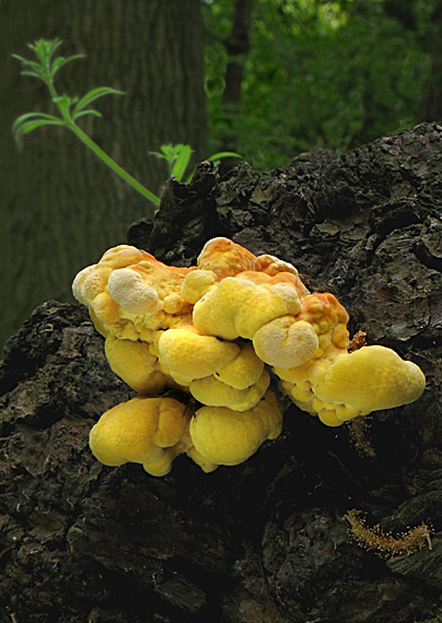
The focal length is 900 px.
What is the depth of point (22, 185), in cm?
57.4
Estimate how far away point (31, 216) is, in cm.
56.9
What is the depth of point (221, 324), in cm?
29.0
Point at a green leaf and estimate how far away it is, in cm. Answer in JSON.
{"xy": [93, 97], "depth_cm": 42.1}
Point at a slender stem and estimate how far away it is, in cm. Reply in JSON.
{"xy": [104, 154], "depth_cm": 44.4}
